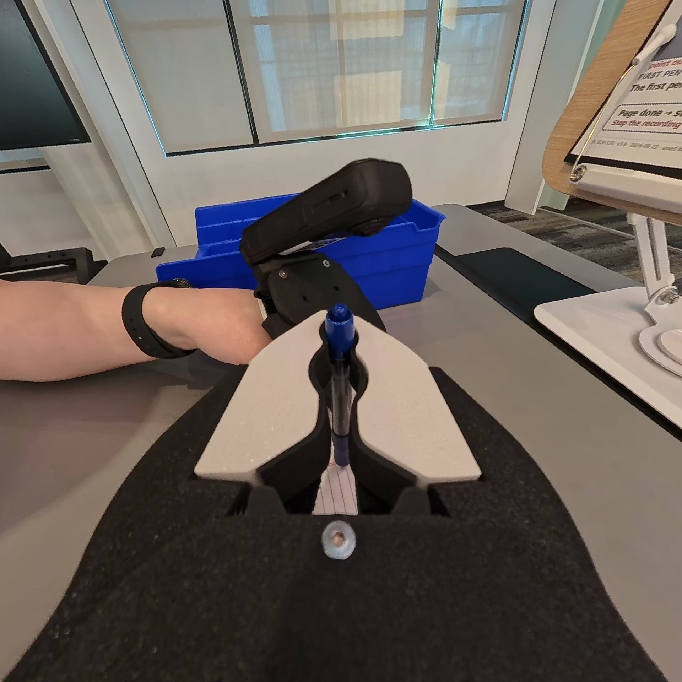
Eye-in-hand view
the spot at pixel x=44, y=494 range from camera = 201 millimeters
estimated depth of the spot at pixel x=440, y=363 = 271 millimeters
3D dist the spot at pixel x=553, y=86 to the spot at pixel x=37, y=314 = 3578 millimeters
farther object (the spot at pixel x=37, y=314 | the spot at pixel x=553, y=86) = The spot at pixel x=553, y=86
